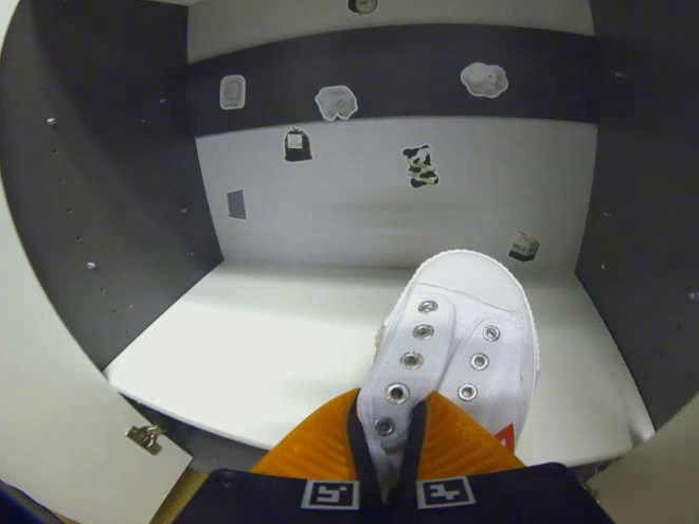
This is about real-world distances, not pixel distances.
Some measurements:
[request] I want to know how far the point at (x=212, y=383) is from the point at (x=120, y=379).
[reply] Roughly 11.2 cm in a straight line.
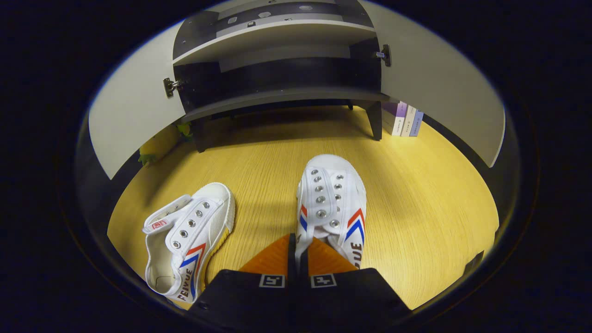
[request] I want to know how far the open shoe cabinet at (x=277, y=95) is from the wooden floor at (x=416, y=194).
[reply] Roughly 30.7 cm in a straight line.
